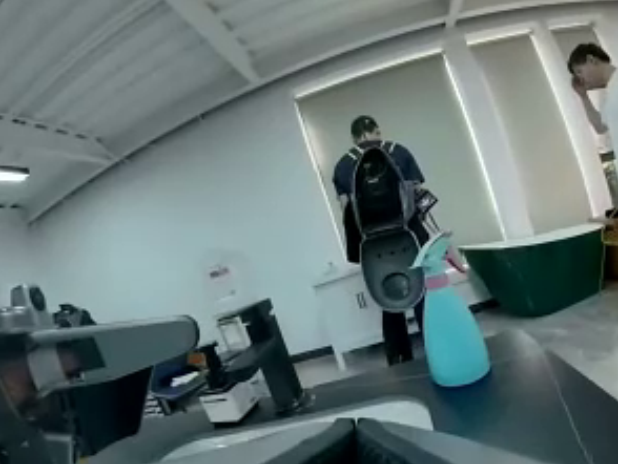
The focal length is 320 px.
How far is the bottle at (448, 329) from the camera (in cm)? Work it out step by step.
Real size ≈ 18.9 cm
Edges: (421, 249), (466, 382)
Size in the image = √((466 - 421)² + (382 - 249)²) = 140 px
Depth = focal length · real size / size in the image = 320 · 18.9 / 140 = 43.2 cm
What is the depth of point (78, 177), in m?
3.01
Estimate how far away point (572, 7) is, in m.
2.50
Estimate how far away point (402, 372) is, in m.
0.51
